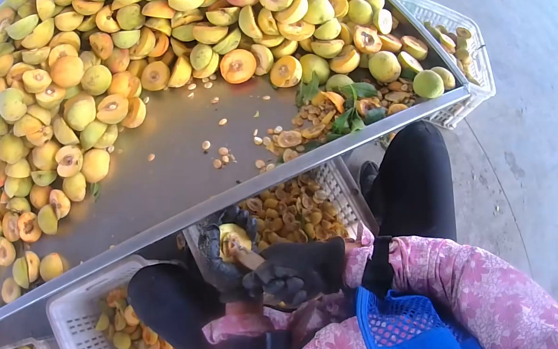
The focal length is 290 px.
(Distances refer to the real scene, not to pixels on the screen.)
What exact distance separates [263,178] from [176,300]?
216 mm

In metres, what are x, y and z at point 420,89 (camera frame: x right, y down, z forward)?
(0.253, -0.156, 0.457)

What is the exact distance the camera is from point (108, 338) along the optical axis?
0.651 m

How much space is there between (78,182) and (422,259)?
22.31 inches

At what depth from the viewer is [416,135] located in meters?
0.445

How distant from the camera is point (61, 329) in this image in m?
0.509

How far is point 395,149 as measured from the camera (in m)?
0.488

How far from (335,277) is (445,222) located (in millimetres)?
236

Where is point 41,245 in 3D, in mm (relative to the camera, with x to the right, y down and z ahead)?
(-498, 133, 441)

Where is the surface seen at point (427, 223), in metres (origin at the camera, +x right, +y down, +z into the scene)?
(0.242, 0.071, 0.419)

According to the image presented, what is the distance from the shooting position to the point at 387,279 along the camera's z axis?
30.9 cm

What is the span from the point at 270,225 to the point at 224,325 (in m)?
0.381

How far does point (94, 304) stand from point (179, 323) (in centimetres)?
55.4

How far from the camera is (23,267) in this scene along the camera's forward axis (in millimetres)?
378

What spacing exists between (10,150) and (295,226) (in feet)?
2.165

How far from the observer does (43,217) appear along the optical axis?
0.419m

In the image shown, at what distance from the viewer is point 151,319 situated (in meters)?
0.352

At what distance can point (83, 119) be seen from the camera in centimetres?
42.8

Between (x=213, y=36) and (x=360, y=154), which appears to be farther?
(x=360, y=154)
